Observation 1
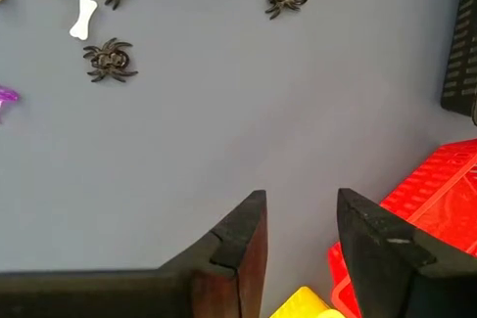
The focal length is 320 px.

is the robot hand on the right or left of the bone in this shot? Right.
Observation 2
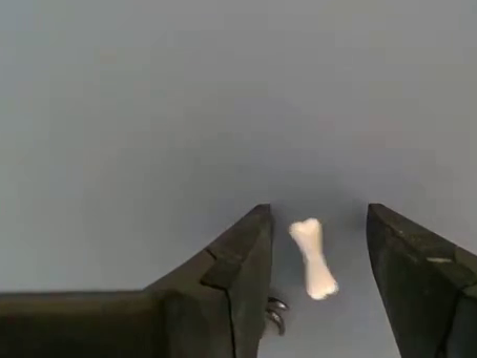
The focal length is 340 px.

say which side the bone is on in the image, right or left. Right.
